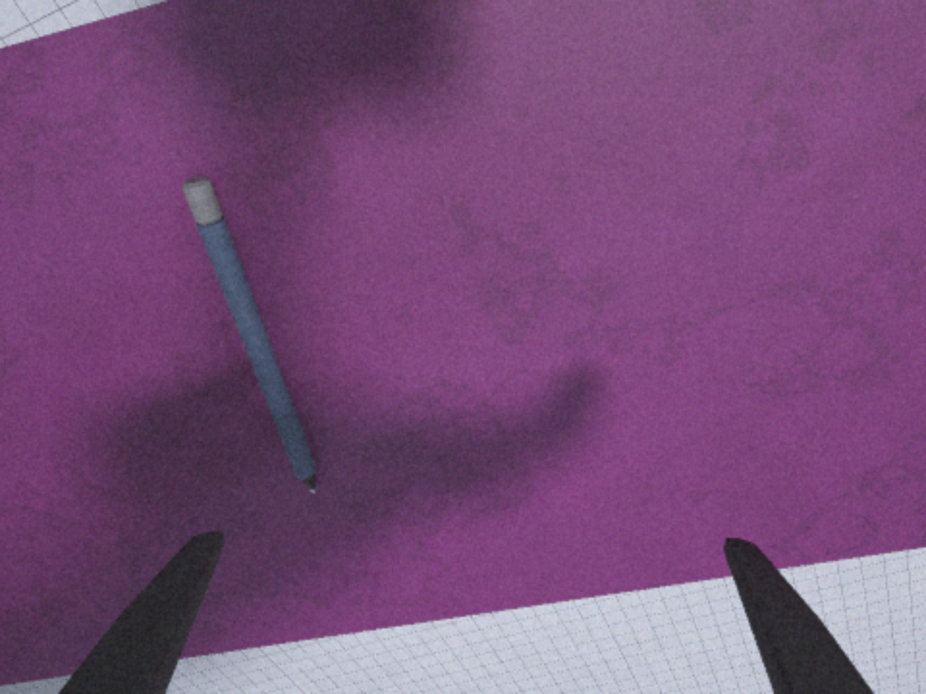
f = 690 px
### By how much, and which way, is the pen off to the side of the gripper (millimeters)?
left: 66 mm

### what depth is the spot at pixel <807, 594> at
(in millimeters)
281 mm

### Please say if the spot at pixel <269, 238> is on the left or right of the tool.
left

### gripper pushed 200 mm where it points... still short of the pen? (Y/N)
N

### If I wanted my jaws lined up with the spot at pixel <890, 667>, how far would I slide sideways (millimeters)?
right: 182 mm

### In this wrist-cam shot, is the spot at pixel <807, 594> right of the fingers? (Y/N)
Y

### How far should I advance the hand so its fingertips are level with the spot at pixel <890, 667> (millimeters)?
96 mm

